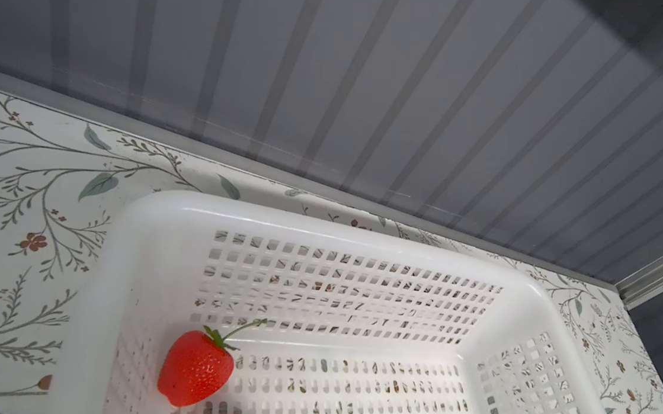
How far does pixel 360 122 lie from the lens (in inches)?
16.97

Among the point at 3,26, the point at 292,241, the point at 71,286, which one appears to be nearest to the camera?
the point at 292,241

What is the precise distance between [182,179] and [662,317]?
30.60 inches

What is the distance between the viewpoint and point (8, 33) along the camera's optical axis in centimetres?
37.5

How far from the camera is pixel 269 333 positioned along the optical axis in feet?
1.024

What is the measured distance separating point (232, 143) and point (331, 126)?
0.349ft

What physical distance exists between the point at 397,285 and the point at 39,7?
0.343 m

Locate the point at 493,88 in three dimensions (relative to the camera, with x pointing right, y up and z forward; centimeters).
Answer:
(16.8, 11.3, 40.0)

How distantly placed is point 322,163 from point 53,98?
0.791 feet

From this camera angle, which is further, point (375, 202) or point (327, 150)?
point (375, 202)

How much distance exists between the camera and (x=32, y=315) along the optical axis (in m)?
0.269

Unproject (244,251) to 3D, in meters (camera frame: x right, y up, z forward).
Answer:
(-0.052, -0.027, 0.260)

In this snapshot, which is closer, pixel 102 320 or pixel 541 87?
pixel 102 320

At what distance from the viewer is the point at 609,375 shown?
0.480 metres

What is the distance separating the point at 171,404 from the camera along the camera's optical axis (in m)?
0.265

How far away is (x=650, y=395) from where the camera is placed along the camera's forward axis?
19.41 inches

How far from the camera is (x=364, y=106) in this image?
41.9 cm

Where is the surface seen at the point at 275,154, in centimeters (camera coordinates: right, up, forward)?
(-5.7, 5.2, 46.1)

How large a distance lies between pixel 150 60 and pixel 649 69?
0.484 m

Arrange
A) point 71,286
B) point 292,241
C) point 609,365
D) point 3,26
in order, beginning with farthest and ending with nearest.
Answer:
point 609,365, point 3,26, point 71,286, point 292,241

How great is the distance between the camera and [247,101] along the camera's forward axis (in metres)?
0.416

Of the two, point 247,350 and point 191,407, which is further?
point 247,350

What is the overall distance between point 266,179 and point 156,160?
9.9 cm
